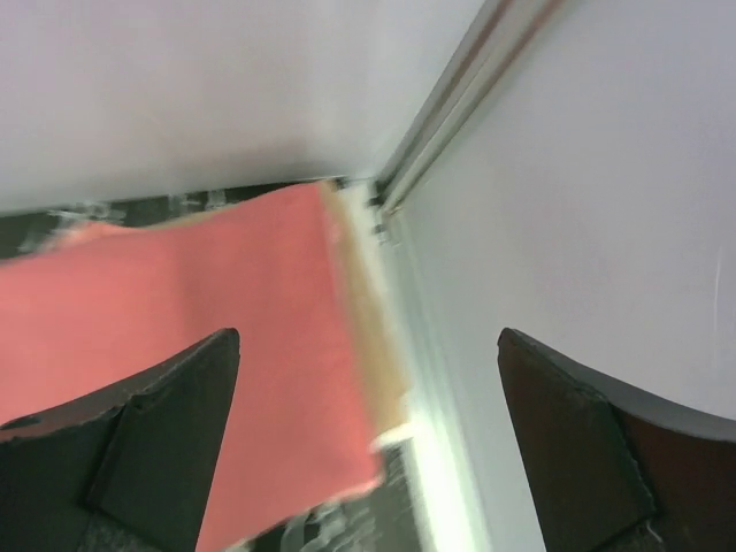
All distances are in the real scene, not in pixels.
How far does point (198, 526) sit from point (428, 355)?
336 millimetres

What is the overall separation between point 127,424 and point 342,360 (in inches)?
9.49

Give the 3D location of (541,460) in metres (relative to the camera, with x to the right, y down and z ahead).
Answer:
(0.043, 0.046, 0.114)

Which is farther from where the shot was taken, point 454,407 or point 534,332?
point 454,407

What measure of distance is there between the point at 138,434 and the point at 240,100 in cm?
26.1

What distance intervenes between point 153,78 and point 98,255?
13.0 cm

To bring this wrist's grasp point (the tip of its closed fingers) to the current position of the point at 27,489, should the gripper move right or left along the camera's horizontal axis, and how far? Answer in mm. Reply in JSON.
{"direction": "left", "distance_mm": 44}

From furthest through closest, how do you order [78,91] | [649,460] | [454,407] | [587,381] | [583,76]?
[454,407], [78,91], [583,76], [587,381], [649,460]

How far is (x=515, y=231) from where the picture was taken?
0.302 meters

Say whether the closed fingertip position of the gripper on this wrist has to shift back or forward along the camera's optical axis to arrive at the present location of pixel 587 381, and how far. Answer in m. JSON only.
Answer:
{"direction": "back", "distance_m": 0.051}

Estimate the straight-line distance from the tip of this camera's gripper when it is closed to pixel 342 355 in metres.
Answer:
0.175

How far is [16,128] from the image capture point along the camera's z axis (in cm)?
27.3

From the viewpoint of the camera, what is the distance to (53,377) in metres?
0.289

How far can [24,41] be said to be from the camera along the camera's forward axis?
214 millimetres

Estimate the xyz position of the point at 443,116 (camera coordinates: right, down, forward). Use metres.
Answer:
(0.053, -0.123, 0.335)

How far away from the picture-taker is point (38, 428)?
0.233 ft

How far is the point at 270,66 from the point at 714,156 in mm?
232

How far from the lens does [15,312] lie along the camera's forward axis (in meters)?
0.288

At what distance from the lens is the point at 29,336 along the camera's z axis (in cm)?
28.9

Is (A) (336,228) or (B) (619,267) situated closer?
(B) (619,267)

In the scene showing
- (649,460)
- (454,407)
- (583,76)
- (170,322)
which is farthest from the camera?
(454,407)

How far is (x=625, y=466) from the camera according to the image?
0.250 ft

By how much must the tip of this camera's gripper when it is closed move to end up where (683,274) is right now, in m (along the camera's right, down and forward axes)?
(0.137, -0.022, 0.045)

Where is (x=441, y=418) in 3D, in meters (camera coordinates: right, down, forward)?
(0.064, 0.128, 0.420)

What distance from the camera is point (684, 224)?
189mm

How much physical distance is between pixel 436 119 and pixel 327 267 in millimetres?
142
